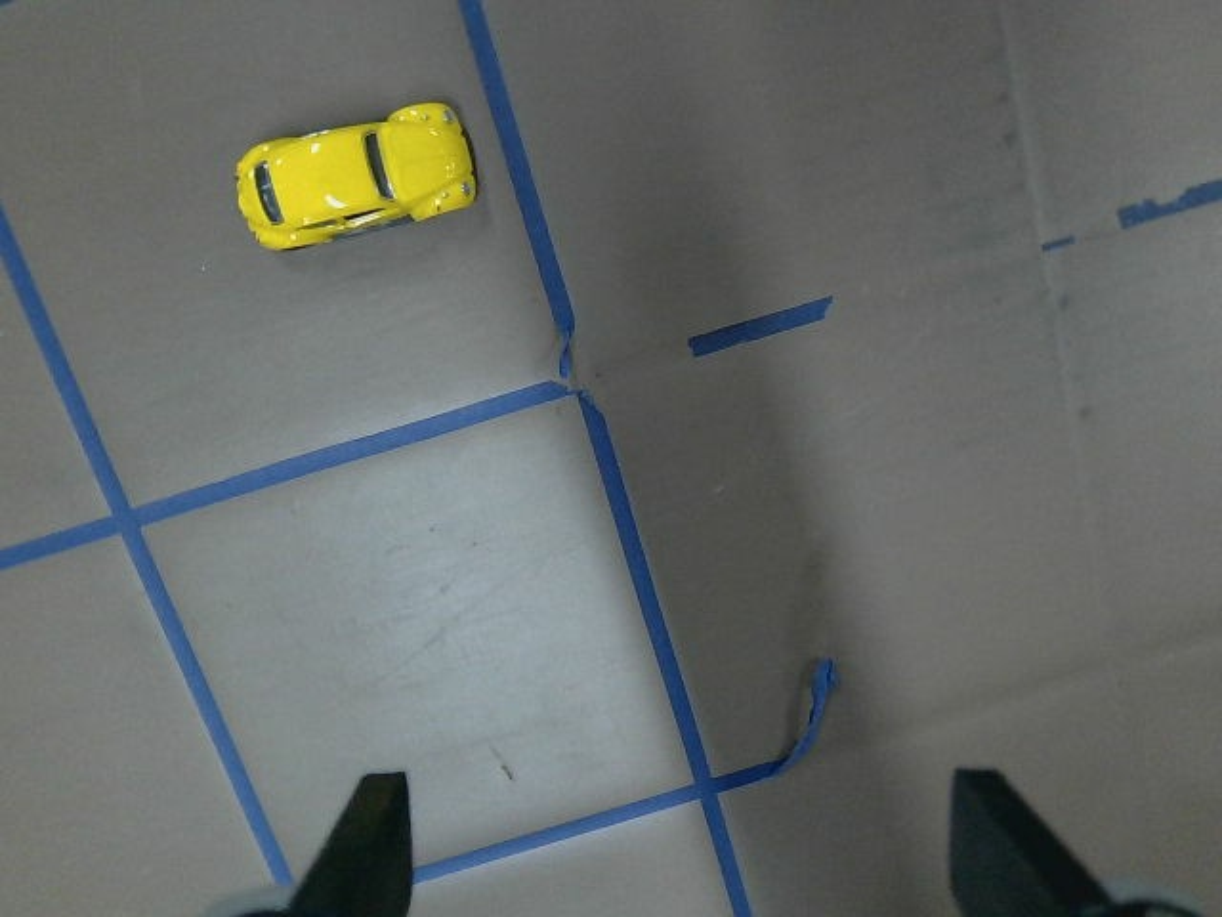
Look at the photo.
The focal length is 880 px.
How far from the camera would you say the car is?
I'd estimate 15.2in.
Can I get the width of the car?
Something like 1.7in.
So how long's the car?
That's around 4.2in.
